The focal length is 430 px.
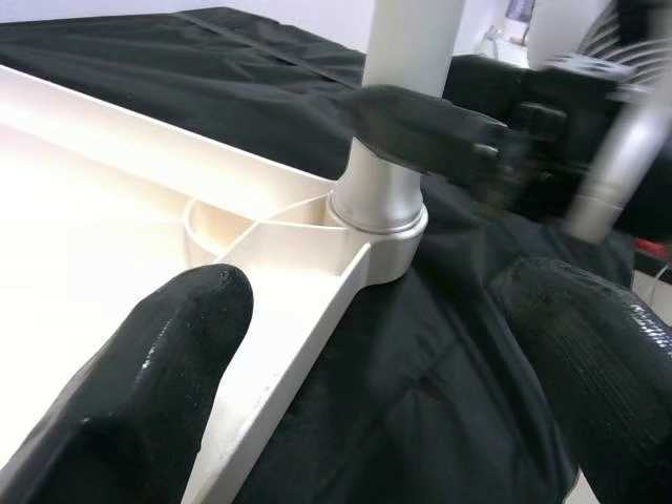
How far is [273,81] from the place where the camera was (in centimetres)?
50.5

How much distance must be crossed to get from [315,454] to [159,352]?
128 millimetres

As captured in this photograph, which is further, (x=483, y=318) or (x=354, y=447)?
(x=483, y=318)

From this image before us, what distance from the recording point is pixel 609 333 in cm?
6.6

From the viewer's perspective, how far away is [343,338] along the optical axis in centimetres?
21.6

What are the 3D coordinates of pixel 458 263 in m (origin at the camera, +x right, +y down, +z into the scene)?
(0.075, 0.008, 0.275)

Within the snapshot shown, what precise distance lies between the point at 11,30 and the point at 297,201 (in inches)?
18.82

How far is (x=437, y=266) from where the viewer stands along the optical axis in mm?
270

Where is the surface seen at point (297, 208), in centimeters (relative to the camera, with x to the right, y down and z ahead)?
(-2.2, -2.2, 21.6)

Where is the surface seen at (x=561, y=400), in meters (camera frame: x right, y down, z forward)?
(0.039, 0.026, 0.075)

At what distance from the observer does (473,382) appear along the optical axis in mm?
211

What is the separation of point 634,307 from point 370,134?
107 millimetres

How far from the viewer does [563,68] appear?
14.1 centimetres

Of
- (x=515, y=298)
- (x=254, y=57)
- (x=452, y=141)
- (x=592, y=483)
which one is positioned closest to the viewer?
(x=592, y=483)

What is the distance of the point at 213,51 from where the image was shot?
1.863 feet

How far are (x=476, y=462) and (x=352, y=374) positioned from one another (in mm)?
65

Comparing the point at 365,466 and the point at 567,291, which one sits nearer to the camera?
the point at 567,291

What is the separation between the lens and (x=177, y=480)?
0.066 meters

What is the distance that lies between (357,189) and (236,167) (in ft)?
0.226

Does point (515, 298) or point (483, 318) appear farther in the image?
point (483, 318)

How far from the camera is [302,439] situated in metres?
0.173

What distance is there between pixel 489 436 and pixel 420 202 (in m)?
0.117

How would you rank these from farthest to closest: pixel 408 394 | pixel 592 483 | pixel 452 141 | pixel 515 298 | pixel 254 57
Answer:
pixel 254 57
pixel 408 394
pixel 452 141
pixel 515 298
pixel 592 483
